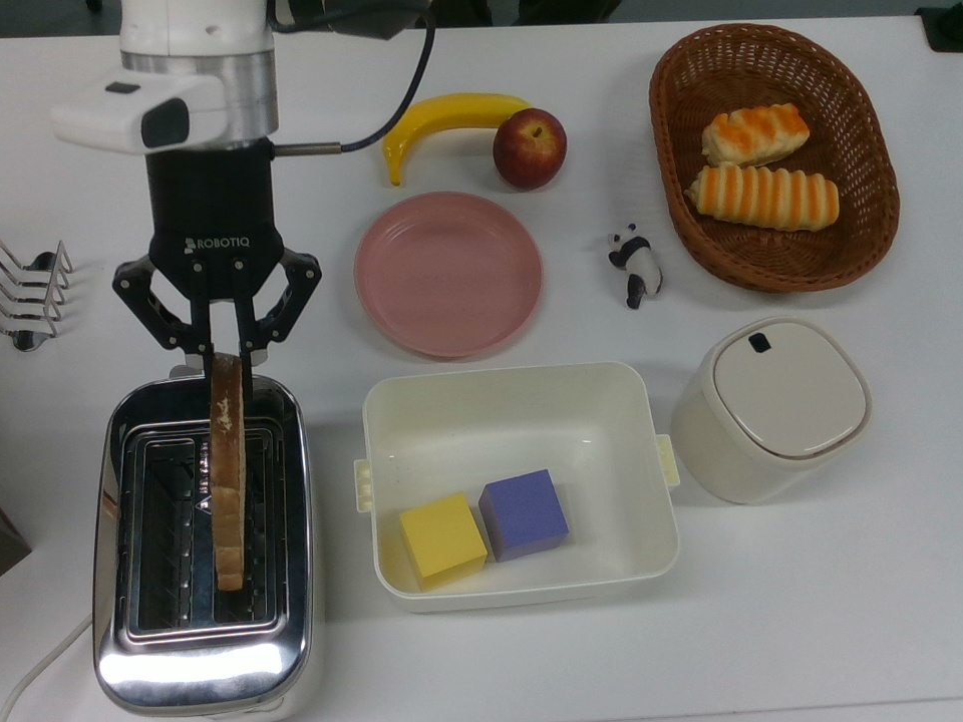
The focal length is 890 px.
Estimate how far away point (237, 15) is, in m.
0.492
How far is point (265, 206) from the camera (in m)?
0.553
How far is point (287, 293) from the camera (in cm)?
59.2
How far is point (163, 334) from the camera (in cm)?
58.2
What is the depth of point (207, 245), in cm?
56.5
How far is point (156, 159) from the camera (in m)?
0.526
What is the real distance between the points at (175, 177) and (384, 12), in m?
0.165
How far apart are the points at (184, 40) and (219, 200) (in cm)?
9.1
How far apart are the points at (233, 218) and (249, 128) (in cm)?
5.4
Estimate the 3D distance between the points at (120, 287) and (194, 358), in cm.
6.8
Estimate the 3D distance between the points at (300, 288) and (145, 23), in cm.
18.4
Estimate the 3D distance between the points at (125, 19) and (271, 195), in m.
0.129
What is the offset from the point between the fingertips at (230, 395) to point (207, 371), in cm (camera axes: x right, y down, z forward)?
-1.1, -1.7, -2.3
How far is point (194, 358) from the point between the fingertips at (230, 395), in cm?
4.0
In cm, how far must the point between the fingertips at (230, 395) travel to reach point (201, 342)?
5.1
